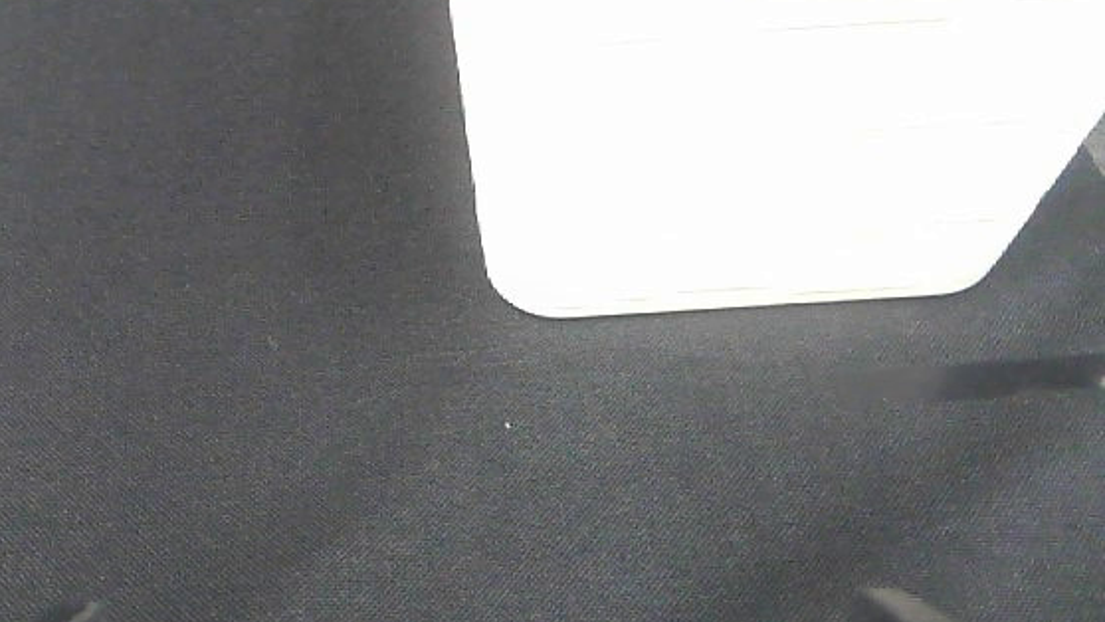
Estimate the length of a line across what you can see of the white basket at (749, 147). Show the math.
Physical span ≈ 21.1 cm
Edges: (468, 144), (1080, 144)
Span in pixels = 1080 - 468 = 612 px
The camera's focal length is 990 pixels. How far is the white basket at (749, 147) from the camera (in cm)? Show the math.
Depth = focal length · physical span / span in pixels = 990 · 21.1 / 612 = 34.1 cm
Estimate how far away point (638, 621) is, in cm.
35.4
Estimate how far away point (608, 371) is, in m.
0.413
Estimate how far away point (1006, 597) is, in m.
0.356
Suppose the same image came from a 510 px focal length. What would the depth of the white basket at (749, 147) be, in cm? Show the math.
Depth = focal length · physical span / span in pixels = 510 · 21.1 / 612 = 17.6 cm
